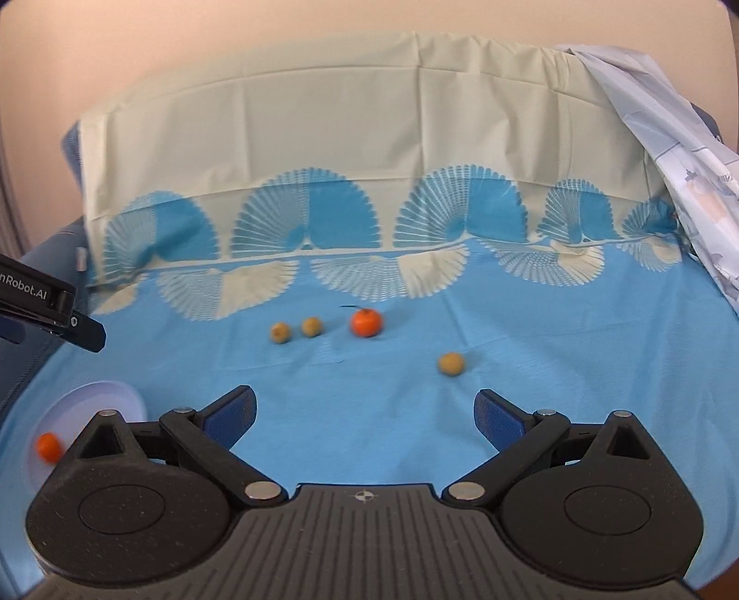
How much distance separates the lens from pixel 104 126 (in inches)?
18.34

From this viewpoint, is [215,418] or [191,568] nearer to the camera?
[191,568]

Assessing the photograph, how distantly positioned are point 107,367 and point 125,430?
455 millimetres

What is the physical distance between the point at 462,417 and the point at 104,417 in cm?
30.4

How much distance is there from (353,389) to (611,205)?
2.352ft

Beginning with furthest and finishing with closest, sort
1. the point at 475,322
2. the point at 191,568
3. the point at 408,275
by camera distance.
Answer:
the point at 408,275 → the point at 475,322 → the point at 191,568

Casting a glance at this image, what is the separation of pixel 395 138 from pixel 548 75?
14.73 inches

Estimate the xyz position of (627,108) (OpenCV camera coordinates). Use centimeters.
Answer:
(57.8, -44.5, 50.0)

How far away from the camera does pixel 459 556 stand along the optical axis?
41 mm

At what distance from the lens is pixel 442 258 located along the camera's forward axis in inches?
21.33

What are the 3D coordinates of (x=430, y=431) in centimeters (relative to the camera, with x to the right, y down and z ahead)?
(6.0, 11.5, 30.7)

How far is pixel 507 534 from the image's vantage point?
0.04 metres

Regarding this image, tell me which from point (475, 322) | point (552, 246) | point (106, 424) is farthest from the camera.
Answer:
point (552, 246)

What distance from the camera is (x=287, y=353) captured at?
1.365 ft

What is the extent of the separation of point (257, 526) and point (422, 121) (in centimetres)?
63.2

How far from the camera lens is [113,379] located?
14.93 inches

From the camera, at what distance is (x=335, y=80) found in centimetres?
50.4

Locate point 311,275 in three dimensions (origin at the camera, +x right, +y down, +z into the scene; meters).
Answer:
(-0.091, -0.056, 0.562)

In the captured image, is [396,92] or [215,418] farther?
[396,92]

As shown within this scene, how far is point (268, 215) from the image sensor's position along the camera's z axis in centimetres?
57.8

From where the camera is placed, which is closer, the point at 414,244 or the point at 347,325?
the point at 347,325

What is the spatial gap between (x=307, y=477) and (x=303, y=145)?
0.51m

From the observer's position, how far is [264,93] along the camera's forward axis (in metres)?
0.50
